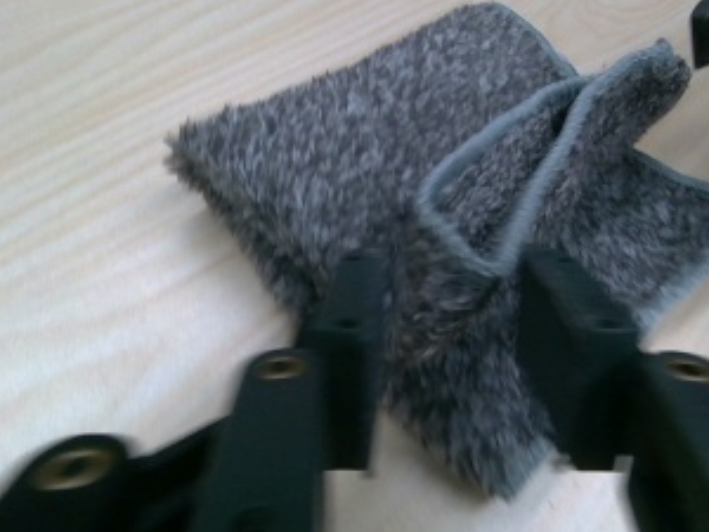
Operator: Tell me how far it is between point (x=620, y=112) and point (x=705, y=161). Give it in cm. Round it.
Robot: 10 centimeters
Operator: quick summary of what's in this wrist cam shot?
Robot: A fuzzy dark grey cloth lies crumpled on a light wood-look surface, with black gripper fingers around part of it.
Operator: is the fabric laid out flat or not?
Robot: No, crumpled and partly folded over
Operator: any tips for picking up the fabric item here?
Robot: Pinch a raised fold between the fingers and lift slowly so it doesn't slip out.
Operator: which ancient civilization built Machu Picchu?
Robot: The Inca built Machu Picchu in the 15th century.
